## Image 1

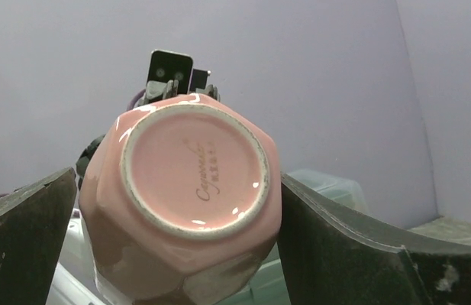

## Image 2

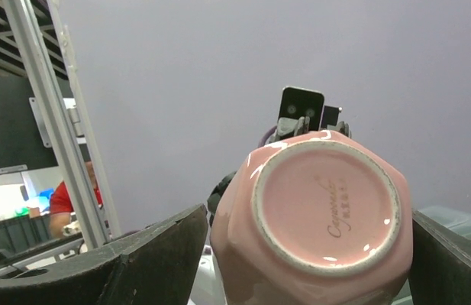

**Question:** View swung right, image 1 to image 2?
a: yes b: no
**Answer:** b

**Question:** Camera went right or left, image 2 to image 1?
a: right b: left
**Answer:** a

